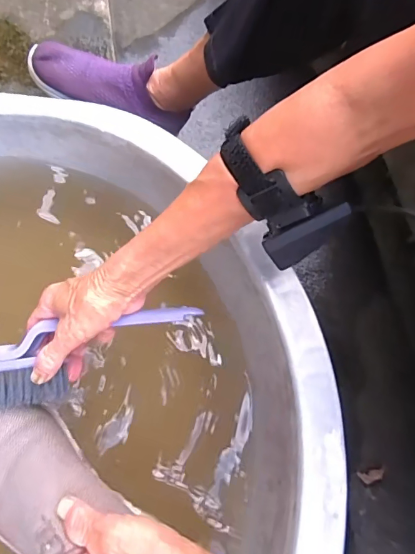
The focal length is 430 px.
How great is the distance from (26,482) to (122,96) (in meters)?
0.452

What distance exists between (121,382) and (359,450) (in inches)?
15.64

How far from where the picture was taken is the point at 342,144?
27.1cm

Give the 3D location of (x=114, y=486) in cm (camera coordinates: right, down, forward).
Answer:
(-8.7, 18.2, 41.5)

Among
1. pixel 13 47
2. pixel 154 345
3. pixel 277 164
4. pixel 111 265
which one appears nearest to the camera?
pixel 277 164

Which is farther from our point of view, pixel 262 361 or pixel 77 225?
pixel 77 225

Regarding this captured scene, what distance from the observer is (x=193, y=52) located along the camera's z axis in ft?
1.555

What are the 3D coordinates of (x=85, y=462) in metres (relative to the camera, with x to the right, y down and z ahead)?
(-0.114, 0.163, 0.412)

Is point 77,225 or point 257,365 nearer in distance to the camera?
point 257,365

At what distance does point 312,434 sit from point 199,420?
4.60 inches

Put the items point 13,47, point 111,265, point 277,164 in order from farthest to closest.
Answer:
point 13,47, point 111,265, point 277,164

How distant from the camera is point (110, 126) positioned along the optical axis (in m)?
0.404

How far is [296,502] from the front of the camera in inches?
13.94

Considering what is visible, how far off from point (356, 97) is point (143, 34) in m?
0.739

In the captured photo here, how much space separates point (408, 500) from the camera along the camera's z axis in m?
0.680

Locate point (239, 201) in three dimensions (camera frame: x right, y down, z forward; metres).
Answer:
(0.022, -0.056, 0.306)

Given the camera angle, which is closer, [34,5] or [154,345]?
[154,345]

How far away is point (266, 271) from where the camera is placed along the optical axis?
1.285ft

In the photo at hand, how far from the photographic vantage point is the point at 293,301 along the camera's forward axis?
0.390 metres

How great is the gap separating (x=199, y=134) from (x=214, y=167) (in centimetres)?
50.4

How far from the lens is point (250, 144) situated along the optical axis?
0.286 meters

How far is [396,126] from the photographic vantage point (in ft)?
0.824

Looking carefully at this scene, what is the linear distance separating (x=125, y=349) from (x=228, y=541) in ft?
0.602
